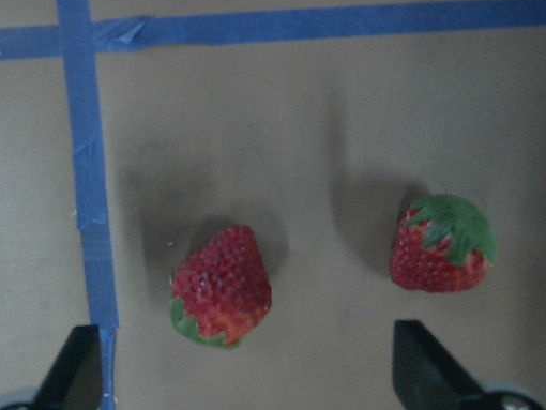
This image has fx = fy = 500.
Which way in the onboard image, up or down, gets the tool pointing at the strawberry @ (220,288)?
up
